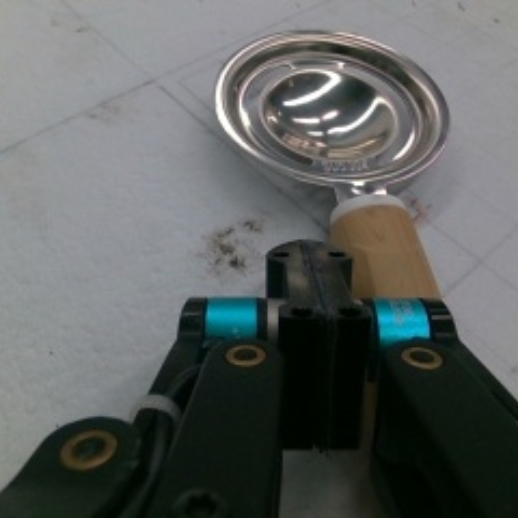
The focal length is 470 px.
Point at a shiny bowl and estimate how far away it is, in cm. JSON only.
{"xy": [333, 111], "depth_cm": 15.7}
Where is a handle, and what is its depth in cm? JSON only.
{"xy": [372, 225], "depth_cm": 10.4}
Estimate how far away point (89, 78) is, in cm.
17.3
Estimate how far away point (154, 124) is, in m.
0.159
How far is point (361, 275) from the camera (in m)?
0.098
